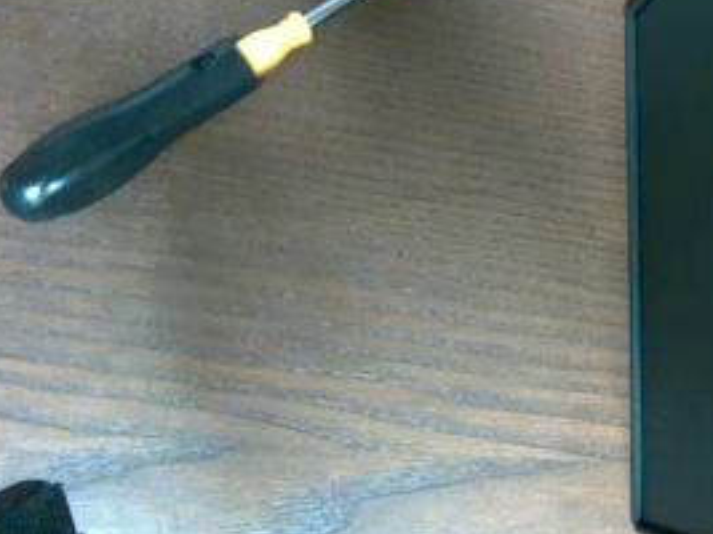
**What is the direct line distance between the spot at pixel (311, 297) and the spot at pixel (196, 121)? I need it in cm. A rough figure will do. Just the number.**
6

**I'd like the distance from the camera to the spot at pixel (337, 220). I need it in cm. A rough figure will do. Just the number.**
28

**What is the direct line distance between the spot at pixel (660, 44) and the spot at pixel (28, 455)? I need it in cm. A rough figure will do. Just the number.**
23

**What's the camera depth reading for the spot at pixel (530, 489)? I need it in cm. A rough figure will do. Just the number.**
27

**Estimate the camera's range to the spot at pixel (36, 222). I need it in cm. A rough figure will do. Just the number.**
26

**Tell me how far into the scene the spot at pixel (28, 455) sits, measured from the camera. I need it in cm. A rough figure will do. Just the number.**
26

